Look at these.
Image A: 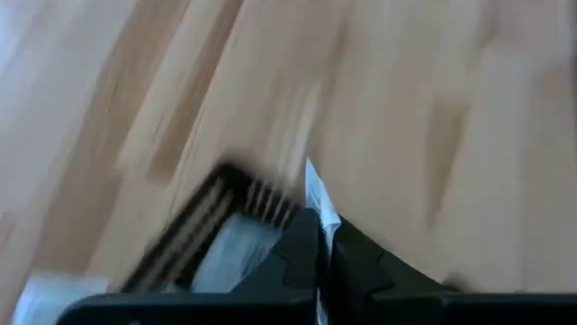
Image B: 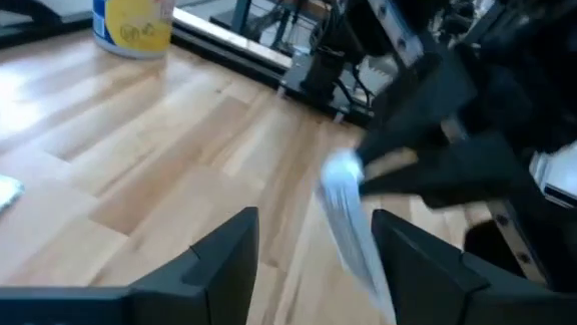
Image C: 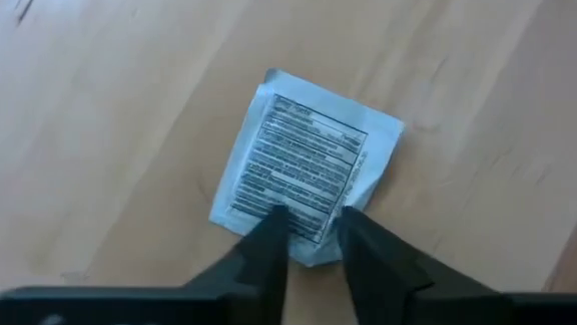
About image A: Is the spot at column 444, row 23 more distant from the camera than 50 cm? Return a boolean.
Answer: False
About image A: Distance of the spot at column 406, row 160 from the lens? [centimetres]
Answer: 26.0
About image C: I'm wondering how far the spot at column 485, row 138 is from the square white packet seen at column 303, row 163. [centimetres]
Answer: 4.7
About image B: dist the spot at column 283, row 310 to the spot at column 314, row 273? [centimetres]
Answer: 4.9
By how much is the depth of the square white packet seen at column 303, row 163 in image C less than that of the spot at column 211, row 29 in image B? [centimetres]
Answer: 54.9
